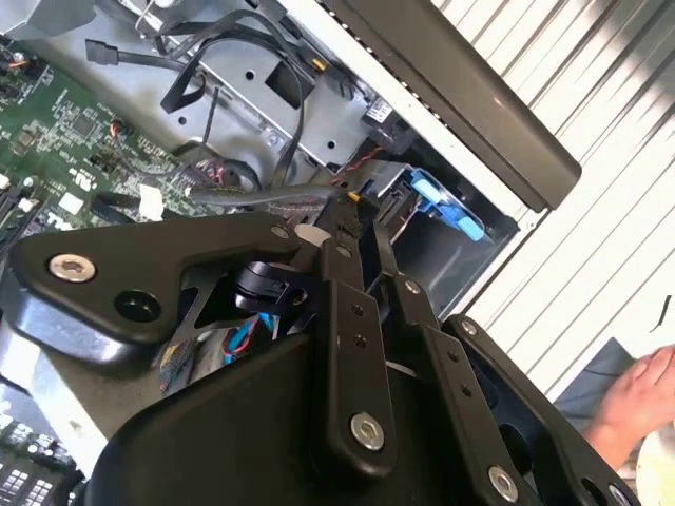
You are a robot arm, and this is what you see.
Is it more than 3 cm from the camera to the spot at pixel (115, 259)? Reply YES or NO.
YES.

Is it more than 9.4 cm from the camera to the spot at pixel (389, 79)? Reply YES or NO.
YES.

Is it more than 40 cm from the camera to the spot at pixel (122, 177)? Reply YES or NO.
NO.

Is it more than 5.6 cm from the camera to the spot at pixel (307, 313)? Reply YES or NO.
YES.

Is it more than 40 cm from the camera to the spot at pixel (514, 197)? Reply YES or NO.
NO.

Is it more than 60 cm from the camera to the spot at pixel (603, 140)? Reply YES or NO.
NO.

